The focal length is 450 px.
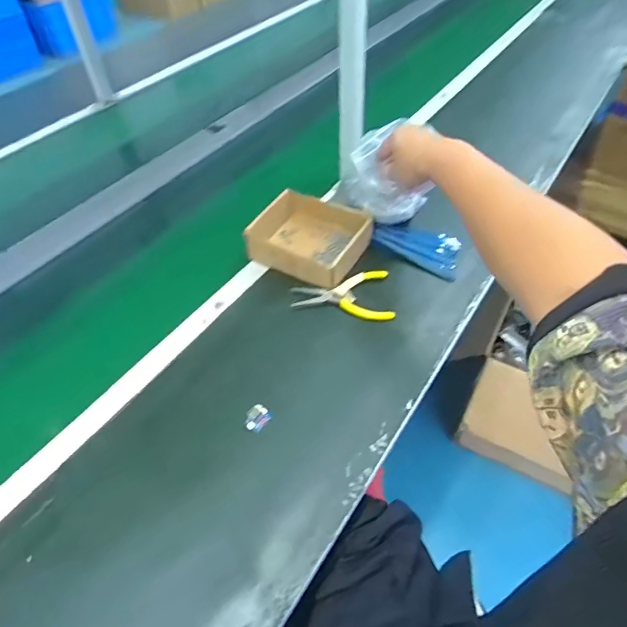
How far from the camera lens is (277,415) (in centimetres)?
56.5

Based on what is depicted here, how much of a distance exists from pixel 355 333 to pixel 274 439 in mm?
193

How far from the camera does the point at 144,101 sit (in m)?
1.970

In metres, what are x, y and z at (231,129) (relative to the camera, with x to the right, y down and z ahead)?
(-0.199, -0.444, 1.096)

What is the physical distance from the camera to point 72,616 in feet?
1.389

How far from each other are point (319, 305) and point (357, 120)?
1.154 feet

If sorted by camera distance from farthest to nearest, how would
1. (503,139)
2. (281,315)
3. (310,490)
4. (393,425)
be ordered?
1. (503,139)
2. (281,315)
3. (393,425)
4. (310,490)

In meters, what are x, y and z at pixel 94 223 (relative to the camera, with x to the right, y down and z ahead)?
(-0.517, -0.213, 1.068)

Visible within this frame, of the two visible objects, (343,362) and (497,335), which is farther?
(497,335)

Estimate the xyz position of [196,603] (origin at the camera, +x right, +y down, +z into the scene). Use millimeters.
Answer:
(-111, 276, 431)

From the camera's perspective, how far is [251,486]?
50.4cm

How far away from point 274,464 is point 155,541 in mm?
143

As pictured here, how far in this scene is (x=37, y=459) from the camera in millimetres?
555

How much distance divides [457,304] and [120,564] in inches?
21.17

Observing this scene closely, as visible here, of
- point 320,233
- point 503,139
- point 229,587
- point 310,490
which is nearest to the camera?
point 229,587

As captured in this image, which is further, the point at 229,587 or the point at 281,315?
the point at 281,315

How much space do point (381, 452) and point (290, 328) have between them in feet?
0.695

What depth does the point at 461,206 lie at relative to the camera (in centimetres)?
52.4

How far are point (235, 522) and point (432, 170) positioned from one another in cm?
45.7

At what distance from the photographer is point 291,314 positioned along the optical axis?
2.177ft

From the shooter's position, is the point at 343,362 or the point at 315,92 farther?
the point at 315,92

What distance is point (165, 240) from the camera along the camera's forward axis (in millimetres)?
840

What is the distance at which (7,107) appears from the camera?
6.935ft
